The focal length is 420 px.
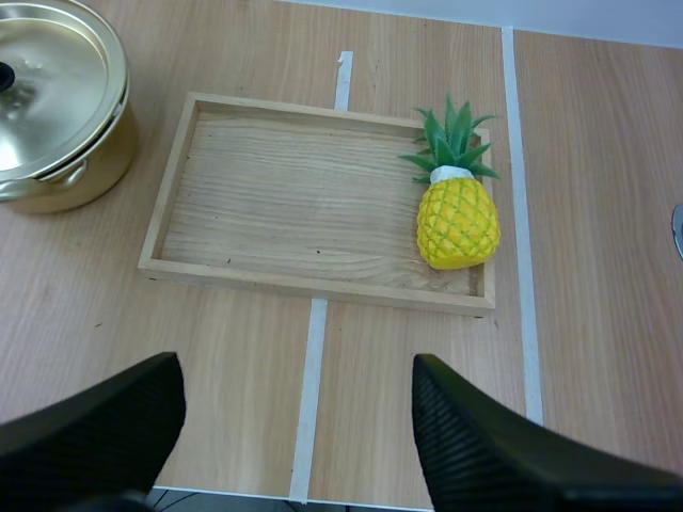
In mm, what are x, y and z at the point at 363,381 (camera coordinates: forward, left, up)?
(301, -14, -89)

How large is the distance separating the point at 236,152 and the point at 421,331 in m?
0.21

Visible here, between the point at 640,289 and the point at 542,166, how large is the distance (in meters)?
0.13

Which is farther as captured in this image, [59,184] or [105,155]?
[105,155]

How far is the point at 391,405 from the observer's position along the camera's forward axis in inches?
11.68

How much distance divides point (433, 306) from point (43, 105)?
0.31 metres

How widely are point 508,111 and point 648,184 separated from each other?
0.468ft

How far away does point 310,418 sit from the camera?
11.43 inches

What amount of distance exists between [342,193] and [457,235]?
0.357 feet

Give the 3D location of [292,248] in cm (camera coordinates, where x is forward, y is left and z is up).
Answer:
(32.4, 4.0, 0.9)

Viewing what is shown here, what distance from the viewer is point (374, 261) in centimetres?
32.4

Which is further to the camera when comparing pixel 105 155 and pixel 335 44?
pixel 335 44

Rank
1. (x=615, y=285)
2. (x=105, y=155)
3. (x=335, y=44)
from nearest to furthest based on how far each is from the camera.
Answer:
(x=105, y=155)
(x=615, y=285)
(x=335, y=44)

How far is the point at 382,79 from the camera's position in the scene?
395 mm

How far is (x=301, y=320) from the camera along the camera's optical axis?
0.31 m

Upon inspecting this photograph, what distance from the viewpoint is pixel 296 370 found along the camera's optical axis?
301mm

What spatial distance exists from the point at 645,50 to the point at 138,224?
52.5 centimetres

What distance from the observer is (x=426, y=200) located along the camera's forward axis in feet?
0.98

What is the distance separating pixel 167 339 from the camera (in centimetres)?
30.3

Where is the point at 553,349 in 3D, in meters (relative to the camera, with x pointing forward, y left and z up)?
(0.319, -0.162, -0.069)

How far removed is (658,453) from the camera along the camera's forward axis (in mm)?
299

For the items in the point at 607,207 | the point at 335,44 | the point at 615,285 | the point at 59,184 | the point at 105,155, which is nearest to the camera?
the point at 59,184

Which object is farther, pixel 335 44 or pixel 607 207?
pixel 335 44
